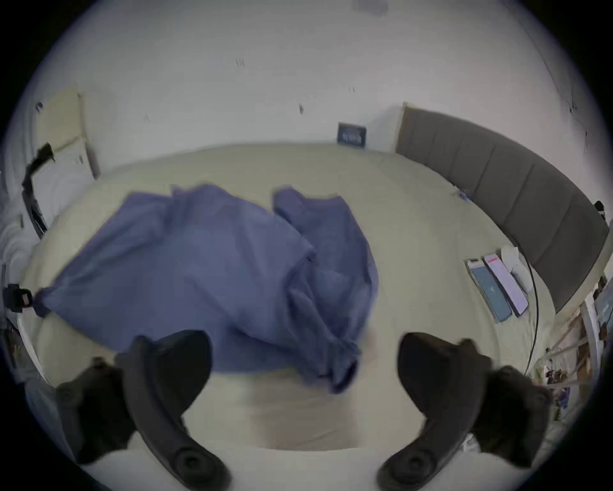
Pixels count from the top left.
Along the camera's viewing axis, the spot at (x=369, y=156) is 591 millimeters out.
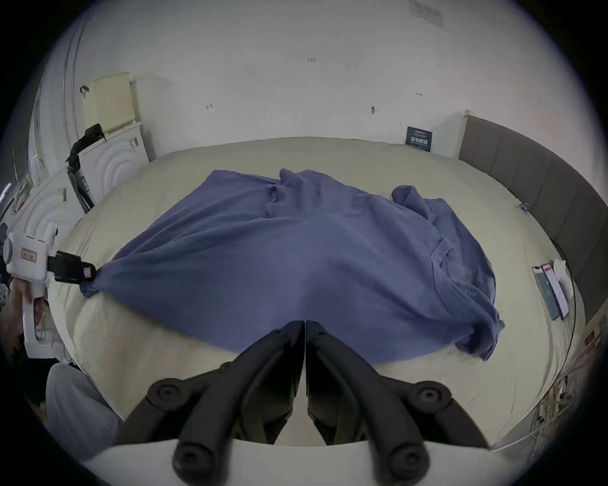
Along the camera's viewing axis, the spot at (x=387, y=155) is 584 millimeters out.
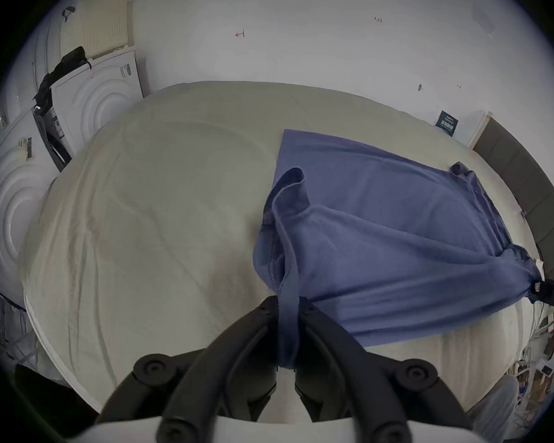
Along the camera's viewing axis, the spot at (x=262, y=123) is 349 millimeters out.
